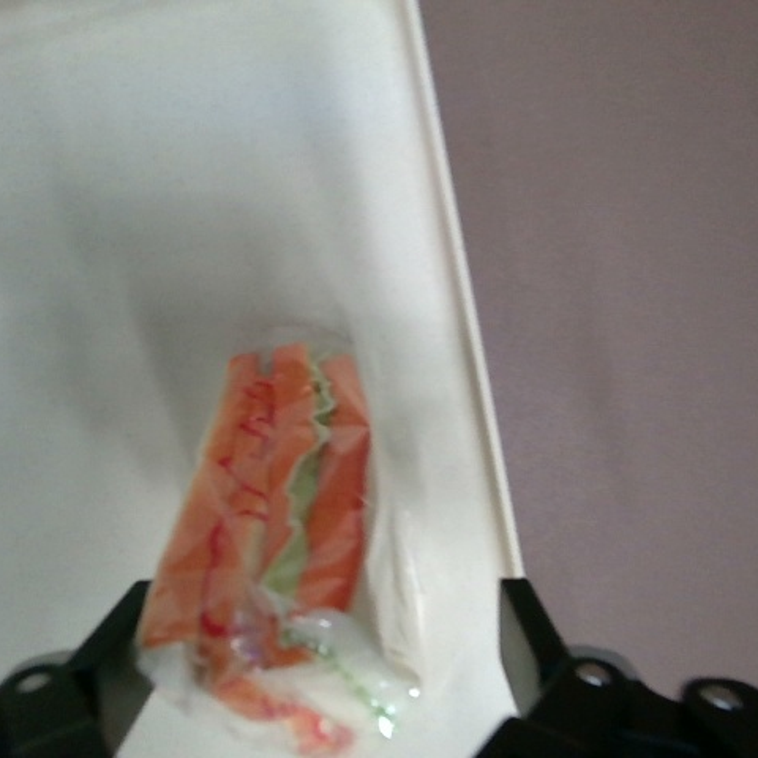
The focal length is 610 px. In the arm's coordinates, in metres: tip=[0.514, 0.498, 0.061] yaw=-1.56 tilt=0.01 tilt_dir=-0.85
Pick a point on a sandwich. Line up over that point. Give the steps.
Sandwich: at (283, 506)
Going straight down, the gripper lands at: (338, 588)
Gap right in the picture ≈ -0.012 m
Gap up in the picture ≈ 0.026 m
Picture right, in the arm's axes = (cos(yaw), sin(yaw)) = (cos(-1.56), sin(-1.56)) = (0.011, -1.000)
Picture up, in the arm's axes = (-sin(yaw), cos(yaw)) = (1.000, 0.011)
Move = gap right × picture right + gap up × picture up = -0.012 × (0.011, -1.000) + 0.026 × (1.000, 0.011) = (0.026, 0.012) m
New position = tip + move = (0.514, 0.498) + (0.026, 0.012) = (0.540, 0.510) m
Length of the move = √(0.026² + 0.012²) = 0.029 m
Lined up to begin with (within 0.02 m)? 0.029 ≥ 0.02, so no
